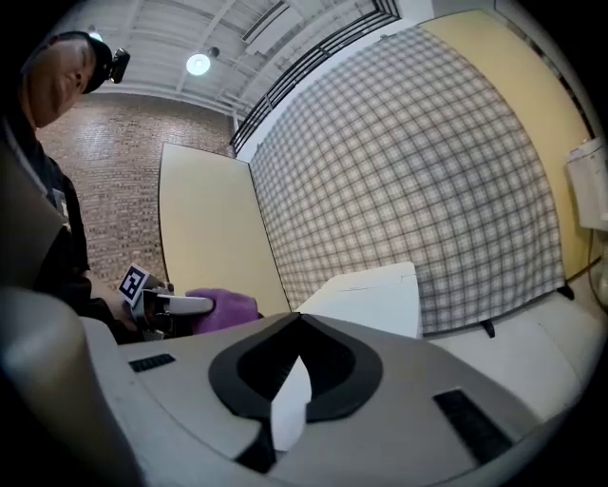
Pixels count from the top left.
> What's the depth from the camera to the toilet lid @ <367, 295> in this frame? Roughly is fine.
43cm
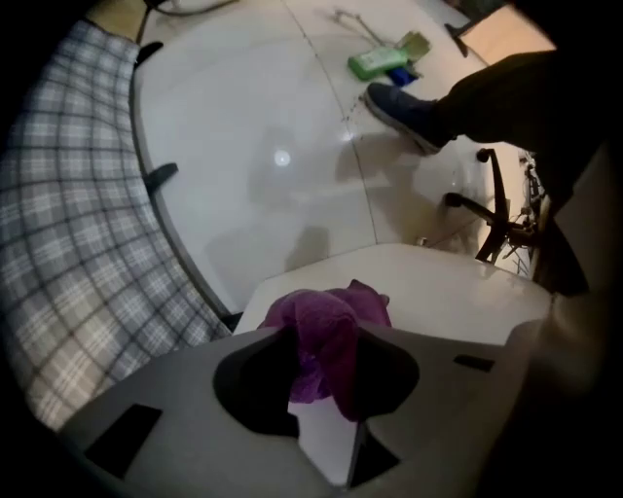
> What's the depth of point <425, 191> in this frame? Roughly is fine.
40cm
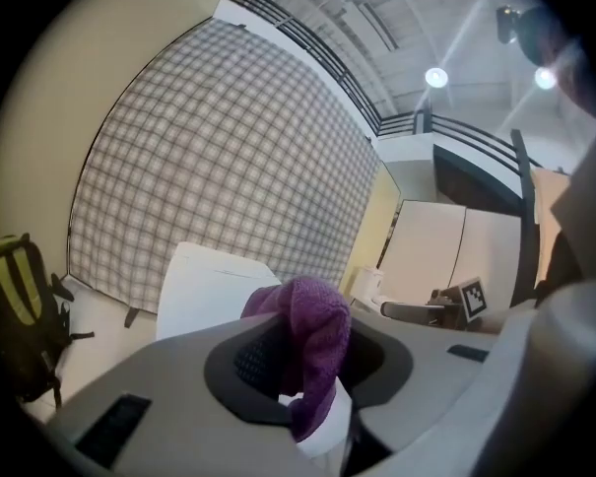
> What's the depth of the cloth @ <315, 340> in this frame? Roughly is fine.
8cm
